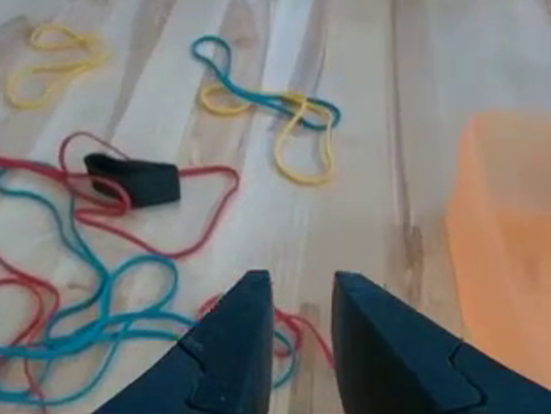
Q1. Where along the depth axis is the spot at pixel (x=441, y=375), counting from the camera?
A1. Roughly 69mm.

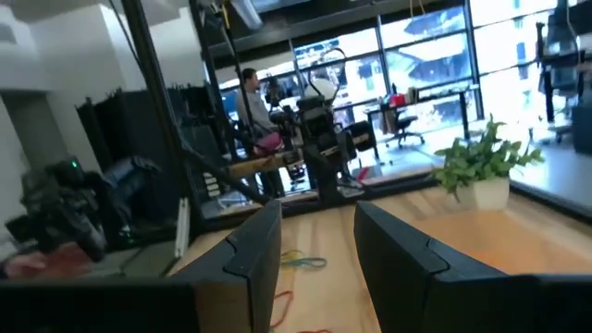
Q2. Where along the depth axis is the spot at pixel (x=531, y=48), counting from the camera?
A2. Roughly 3955mm.

